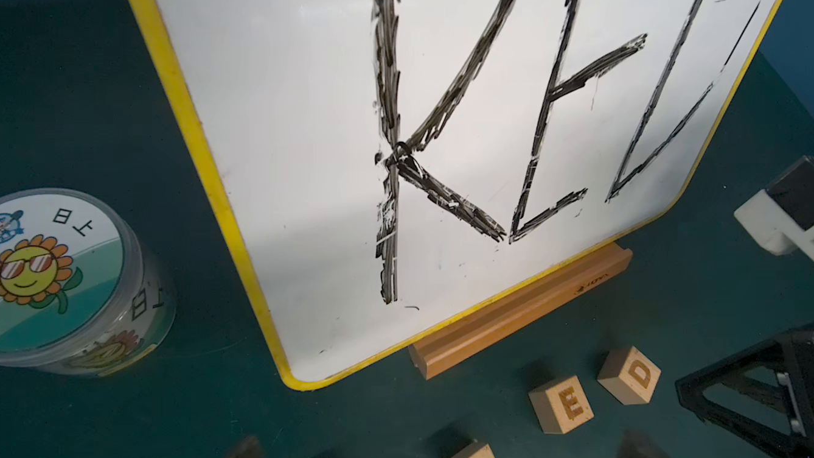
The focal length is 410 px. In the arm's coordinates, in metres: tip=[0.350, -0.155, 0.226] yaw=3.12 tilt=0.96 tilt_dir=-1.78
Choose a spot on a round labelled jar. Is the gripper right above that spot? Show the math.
Round labelled jar: at (44, 290)
Going straight down, the gripper lands at: (357, 433)
Error right in the image ≈ -0.160 m
Error up in the image ≈ 0.060 m
Image right, in the arm's axes = (cos(yaw), sin(yaw)) = (cos(3.12), sin(3.12)) = (-1.000, 0.022)
Image up, in the arm's axes = (-sin(yaw), cos(yaw)) = (-0.022, -1.000)
Move = error right · image right + error up · image up = -0.160 · (-1.000, 0.022) + 0.060 · (-0.022, -1.000) = (0.159, -0.064) m
Target = tip + move = (0.350, -0.155) + (0.159, -0.064) = (0.509, -0.219) m
Length of the move = √(0.159² + (-0.064)²) = 0.171 m
Lined up (within 0.02 m)? 0.171 ≥ 0.02, so no
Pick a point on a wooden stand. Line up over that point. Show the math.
Wooden stand: at (454, 343)
Going straight down, the gripper lands at: (357, 433)
Error right in the image ≈ 0.052 m
Error up in the image ≈ 0.047 m
Image right, in the arm's axes = (cos(yaw), sin(yaw)) = (cos(3.12), sin(3.12)) = (-1.000, 0.022)
Image up, in the arm's axes = (-sin(yaw), cos(yaw)) = (-0.022, -1.000)
Move = error right · image right + error up · image up = 0.052 · (-1.000, 0.022) + 0.047 · (-0.022, -1.000) = (-0.053, -0.046) m
Target = tip + move = (0.350, -0.155) + (-0.053, -0.046) = (0.297, -0.201) m
Length of the move = √((-0.053)² + (-0.046)²) = 0.070 m
Lined up before the move (within 0.02 m)? 0.070 ≥ 0.02, so no
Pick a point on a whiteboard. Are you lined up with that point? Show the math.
Whiteboard: at (454, 14)
Going straight down, the gripper lands at: (357, 433)
Error right in the image ≈ 0.006 m
Error up in the image ≈ 0.130 m
Image right, in the arm's axes = (cos(yaw), sin(yaw)) = (cos(3.12), sin(3.12)) = (-1.000, 0.022)
Image up, in the arm's axes = (-sin(yaw), cos(yaw)) = (-0.022, -1.000)
Move = error right · image right + error up · image up = 0.006 · (-1.000, 0.022) + 0.130 · (-0.022, -1.000) = (-0.009, -0.130) m
Target = tip + move = (0.350, -0.155) + (-0.009, -0.130) = (0.341, -0.285) m
Length of the move = √((-0.009)² + (-0.130)²) = 0.130 m
Lined up (within 0.02 m)? 0.130 ≥ 0.02, so no
